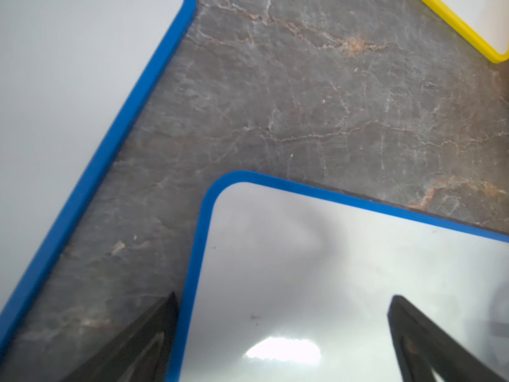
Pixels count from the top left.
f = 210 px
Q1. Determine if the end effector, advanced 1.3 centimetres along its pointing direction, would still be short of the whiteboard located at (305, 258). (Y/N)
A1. Y.

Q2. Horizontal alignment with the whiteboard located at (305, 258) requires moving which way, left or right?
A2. right

